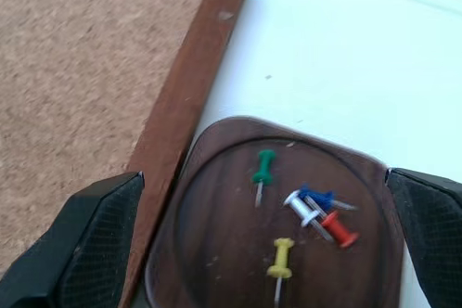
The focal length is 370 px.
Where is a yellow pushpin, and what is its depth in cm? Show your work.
Pixel: (277, 270)
Endpoints: (277, 307), (281, 239)
Apparent span = √((281 - 277)² + (307 - 239)²) = 68 px
True span ≈ 2.3 cm
Depth = focal length · true span / apparent span = 370 · 2.3 / 68 = 12.5 cm
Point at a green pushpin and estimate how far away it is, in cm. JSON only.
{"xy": [262, 177], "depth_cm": 14.4}
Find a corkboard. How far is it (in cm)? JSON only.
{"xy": [61, 33], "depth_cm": 16.4}
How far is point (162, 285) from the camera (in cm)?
12.0
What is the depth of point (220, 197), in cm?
13.8
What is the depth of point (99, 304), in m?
0.07
